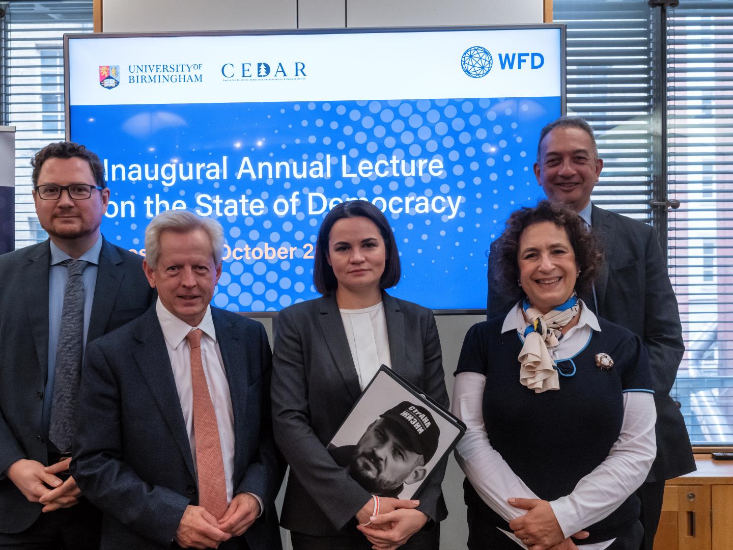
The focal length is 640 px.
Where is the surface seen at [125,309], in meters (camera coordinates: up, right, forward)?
(-0.12, -0.80, 2.09)

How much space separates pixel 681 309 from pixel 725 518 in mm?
1231

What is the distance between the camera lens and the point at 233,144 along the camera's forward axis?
3079 mm

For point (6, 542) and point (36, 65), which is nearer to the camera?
point (6, 542)

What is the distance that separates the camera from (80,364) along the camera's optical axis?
2004 millimetres

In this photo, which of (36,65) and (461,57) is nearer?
(461,57)

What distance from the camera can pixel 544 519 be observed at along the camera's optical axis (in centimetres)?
173

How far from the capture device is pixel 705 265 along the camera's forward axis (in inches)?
159

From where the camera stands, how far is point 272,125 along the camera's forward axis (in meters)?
3.10

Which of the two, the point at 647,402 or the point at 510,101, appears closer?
the point at 647,402

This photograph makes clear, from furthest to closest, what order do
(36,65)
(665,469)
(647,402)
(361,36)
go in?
(36,65) → (361,36) → (665,469) → (647,402)

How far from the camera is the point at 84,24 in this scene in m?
3.96

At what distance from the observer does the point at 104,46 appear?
10.0 ft

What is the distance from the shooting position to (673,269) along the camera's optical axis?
4.02m

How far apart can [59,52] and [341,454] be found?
3.44 m

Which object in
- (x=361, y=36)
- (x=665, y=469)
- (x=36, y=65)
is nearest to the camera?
(x=665, y=469)

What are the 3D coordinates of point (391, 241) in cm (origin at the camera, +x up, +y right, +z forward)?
(11, 8, 205)

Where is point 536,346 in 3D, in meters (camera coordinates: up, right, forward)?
(-0.20, 0.47, 1.81)

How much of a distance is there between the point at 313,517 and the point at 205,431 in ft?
1.37

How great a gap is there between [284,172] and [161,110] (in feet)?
2.21

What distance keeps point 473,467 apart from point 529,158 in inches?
69.8

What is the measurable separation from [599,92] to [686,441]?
239cm

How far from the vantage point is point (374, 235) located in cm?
198
